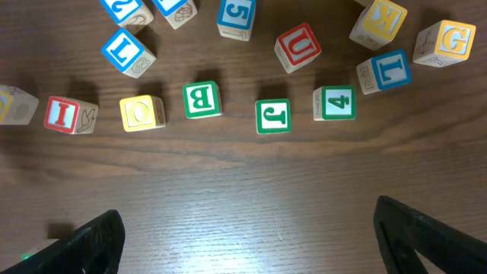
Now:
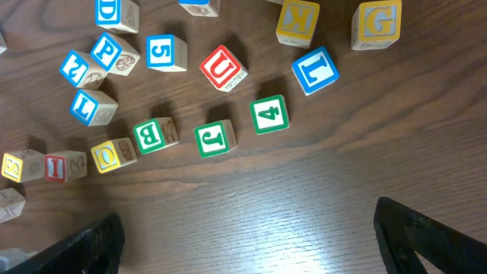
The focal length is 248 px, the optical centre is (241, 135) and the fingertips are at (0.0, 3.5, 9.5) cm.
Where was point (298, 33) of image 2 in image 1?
[383, 32]
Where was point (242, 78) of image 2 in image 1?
[307, 62]
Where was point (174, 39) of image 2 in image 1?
[255, 4]
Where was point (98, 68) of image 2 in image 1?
[146, 11]
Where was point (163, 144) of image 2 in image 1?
[217, 111]
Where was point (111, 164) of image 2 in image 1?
[143, 123]
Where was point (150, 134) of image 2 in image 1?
[203, 98]
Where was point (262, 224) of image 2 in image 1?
[294, 213]
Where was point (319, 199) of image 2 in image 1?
[356, 195]
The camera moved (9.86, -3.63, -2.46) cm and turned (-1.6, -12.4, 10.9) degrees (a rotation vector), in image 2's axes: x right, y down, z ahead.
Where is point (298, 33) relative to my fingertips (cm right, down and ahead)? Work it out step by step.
In image 1: (383, 32)
Lens distortion: small
Without the rotation = (383, 32) rotated by (1.6, 12.4, -10.9) degrees = (440, -29)
Shift in x = 440 − 298 = 142 px
Pixels from centre = 440 − 241 = 199 px
Depth = (focal length × move right − pixels from centre × move ahead) ÷ shift = (248 × 9.86 − 199 × (-2.46)) ÷ 142 = (2445.28 − (-489.54)) ÷ 142 = 2934.82 ÷ 142 = 20.7 cm
Right of the camera = (x − centre x) × depth ÷ focal length = (298 − 241) × 20.7 ÷ 248 = 4.8 cm
Down from the camera = (y − centre y) × depth ÷ focal length = (33 − 135) × 20.7 ÷ 248 = -8.5 cm
From the fingertips = (right, down, depth) − fingertips = (4.8, -8.5, 20.7) − (0.0, 3.5, 9.5) = (4.8, -12.0, 11.2) cm
Between the fingers? no
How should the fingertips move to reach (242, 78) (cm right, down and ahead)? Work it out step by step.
In image 1: (307, 62)
Lens distortion: small
Without the rotation = (307, 62) rotated by (1.6, 12.4, -10.9) degrees = (352, 31)
Shift in x = 352 − 242 = 110 px
Pixels from centre = 352 − 241 = 111 px
Depth = (focal length × move right − pixels from centre × move ahead) ÷ shift = (248 × 9.86 − 111 × (-2.46)) ÷ 110 = (2445.28 − (-273.06)) ÷ 110 = 2718.34 ÷ 110 = 24.7 cm
Right of the camera = (x − centre x) × depth ÷ focal length = (242 − 241) × 24.7 ÷ 248 = 0.1 cm
Down from the camera = (y − centre y) × depth ÷ focal length = (78 − 135) × 24.7 ÷ 248 = -5.7 cm
From the fingertips = (right, down, depth) − fingertips = (0.1, -5.7, 24.7) − (0.0, 3.5, 9.5) = (0.1, -9.2, 15.2) cm
Between the fingers? no
